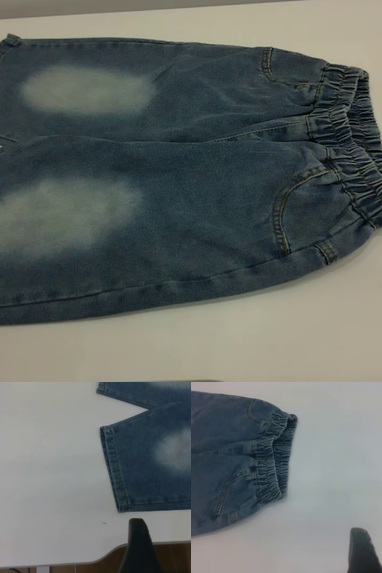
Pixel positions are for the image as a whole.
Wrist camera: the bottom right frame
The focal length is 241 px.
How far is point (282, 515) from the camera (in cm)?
43.6
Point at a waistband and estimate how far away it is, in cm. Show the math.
Position in the image: (275, 458)
Endpoints: (255, 454), (288, 459)
Apparent size = sqrt((288 - 255)^2 + (459 - 454)^2) = 33 px
Real size: about 7.2 cm
Depth = focal length * real size / apparent size = 241 * 7.2 / 33 = 52.6 cm
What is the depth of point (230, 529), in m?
0.428
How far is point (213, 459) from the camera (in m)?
0.505
